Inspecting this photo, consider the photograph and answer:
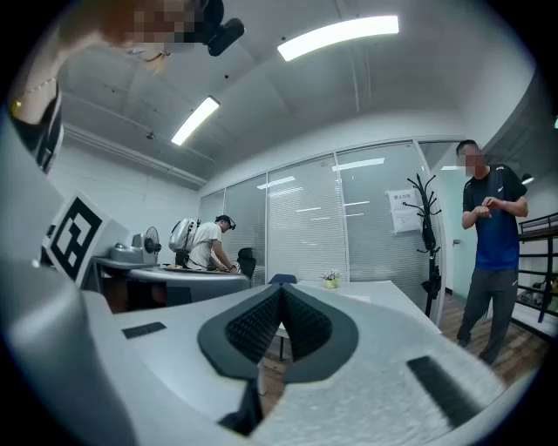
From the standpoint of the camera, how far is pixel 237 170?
2.603 meters

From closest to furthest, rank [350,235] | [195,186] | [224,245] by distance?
1. [350,235]
2. [224,245]
3. [195,186]

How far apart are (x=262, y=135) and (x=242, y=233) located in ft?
6.590

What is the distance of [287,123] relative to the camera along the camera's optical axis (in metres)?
2.143

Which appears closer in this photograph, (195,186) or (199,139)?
(199,139)

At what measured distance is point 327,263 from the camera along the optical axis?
4.620 feet

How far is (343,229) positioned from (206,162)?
4.115 metres

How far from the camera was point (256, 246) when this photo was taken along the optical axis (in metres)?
1.974

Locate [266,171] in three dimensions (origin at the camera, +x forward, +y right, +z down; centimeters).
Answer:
(212.9, -23.4, -79.9)

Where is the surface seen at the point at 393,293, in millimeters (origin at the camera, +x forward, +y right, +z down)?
(735, 871, 575)

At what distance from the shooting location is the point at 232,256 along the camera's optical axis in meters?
2.213

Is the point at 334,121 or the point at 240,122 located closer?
the point at 334,121

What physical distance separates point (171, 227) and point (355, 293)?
377.0 cm

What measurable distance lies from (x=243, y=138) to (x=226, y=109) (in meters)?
0.781

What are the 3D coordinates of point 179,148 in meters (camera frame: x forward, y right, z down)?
(2.733, -2.696, -1.870)

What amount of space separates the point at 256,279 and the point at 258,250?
44.4 centimetres

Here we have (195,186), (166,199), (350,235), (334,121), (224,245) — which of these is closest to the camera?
(350,235)

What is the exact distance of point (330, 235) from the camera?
4.764 ft

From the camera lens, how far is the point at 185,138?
1.769 metres

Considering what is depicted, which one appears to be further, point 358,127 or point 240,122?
point 240,122

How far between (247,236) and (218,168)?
6.993 feet

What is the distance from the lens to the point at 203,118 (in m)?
1.472

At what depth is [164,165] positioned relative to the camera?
222.3 cm
